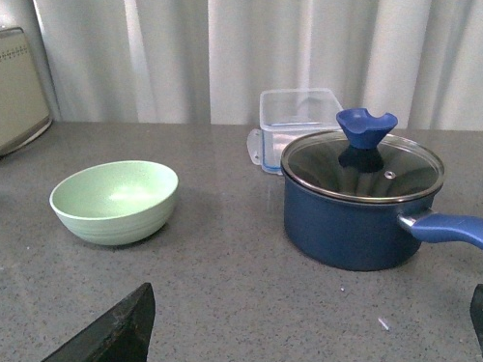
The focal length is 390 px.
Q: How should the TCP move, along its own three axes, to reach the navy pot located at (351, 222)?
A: Right by 64 millimetres; down by 123 millimetres; forward by 229 millimetres
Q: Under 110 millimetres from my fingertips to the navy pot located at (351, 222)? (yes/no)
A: No
